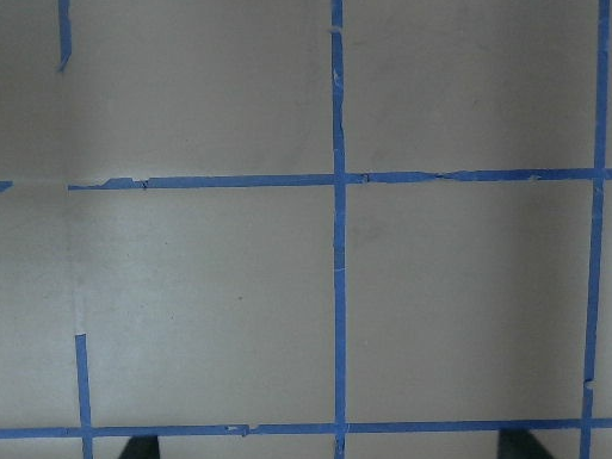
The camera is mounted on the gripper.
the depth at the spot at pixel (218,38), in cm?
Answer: I'd estimate 49.8 cm.
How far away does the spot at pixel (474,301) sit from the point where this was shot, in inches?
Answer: 20.8 in, roughly.
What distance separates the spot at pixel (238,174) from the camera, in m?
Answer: About 0.510 m from the camera.
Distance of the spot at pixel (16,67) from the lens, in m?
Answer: 0.494 m, roughly.
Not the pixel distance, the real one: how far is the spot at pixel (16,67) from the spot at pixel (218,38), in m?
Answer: Somewhere around 0.185 m.
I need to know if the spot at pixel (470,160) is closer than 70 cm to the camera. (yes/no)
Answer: yes
